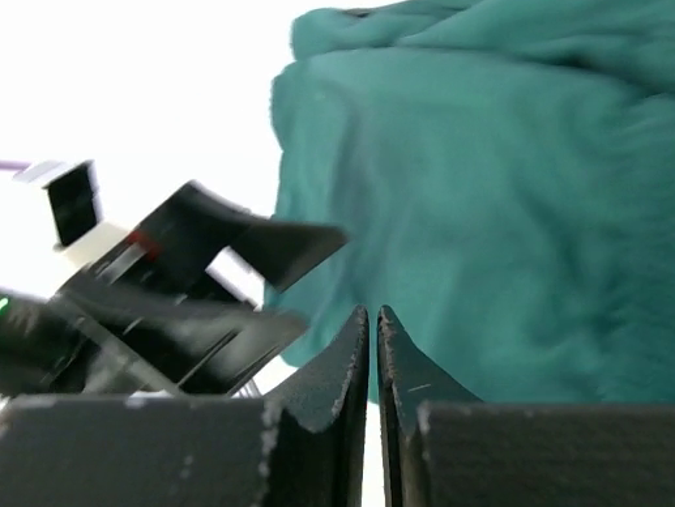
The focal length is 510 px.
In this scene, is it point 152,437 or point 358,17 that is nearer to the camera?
point 152,437

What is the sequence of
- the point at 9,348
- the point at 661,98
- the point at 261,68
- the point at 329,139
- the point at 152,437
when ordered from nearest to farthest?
the point at 152,437 → the point at 661,98 → the point at 9,348 → the point at 329,139 → the point at 261,68

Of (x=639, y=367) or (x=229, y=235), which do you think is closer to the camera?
(x=639, y=367)

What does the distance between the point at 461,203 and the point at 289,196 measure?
0.31 meters

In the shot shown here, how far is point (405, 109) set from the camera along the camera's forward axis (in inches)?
13.50

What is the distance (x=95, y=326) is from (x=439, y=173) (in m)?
0.21

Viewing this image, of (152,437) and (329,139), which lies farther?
(329,139)

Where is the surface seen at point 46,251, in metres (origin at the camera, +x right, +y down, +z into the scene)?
(-0.166, -0.001, 0.297)

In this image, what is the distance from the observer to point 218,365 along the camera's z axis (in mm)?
282

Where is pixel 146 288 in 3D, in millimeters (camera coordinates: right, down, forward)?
(-118, 22, 319)

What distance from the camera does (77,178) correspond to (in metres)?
0.31

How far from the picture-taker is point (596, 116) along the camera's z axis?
0.717ft

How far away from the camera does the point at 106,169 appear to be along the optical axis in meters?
0.79

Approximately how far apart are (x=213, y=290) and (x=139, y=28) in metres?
0.59

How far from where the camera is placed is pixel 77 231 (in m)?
0.30

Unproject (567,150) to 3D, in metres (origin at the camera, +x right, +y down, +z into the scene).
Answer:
(0.109, -0.049, 0.232)

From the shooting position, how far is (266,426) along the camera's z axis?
0.108ft

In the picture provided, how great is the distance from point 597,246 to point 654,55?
0.269 ft

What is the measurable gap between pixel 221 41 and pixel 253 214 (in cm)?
45.7

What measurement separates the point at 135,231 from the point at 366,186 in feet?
0.55

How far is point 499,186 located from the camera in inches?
10.55

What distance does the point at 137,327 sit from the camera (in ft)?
0.89

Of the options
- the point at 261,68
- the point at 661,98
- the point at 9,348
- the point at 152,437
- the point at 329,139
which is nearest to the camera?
the point at 152,437
